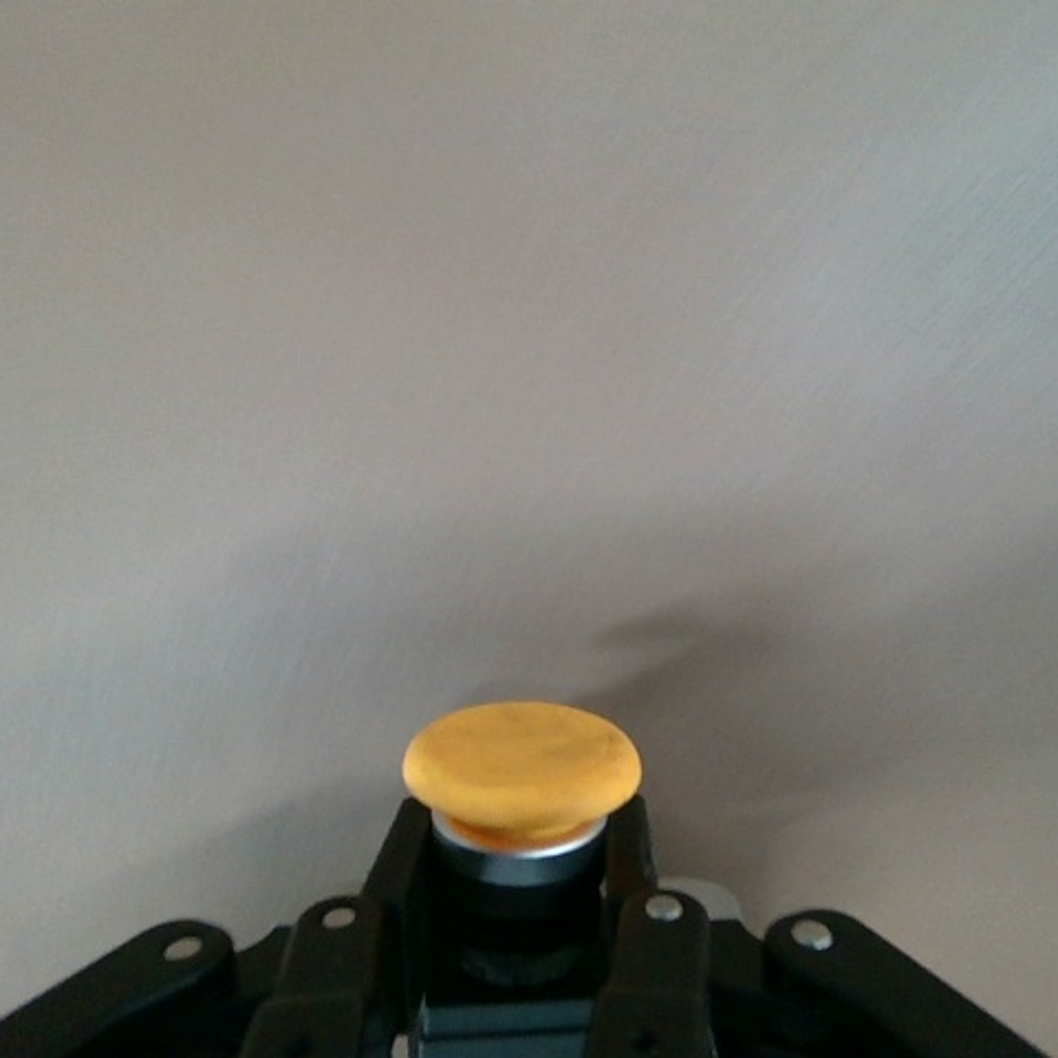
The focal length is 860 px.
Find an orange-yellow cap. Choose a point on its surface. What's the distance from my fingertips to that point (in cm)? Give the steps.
Where the fingertips would meet: at (522, 843), depth ≈ 16.4 cm
Orange-yellow cap: at (521, 772), depth ≈ 13.1 cm
Forward = object depth - fingertip depth = 13.1 - 16.4 = -3.3 cm
Right of the fingertips ≈ 0.2 cm
Down from the fingertips ≈ -2.3 cm
Distance = √(forward² + right² + down²) = √((-3.3)² + 0.2² + (-2.3)²) = 4.0 cm
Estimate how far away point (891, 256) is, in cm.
17.4
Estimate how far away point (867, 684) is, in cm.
18.2
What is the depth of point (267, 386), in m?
0.197
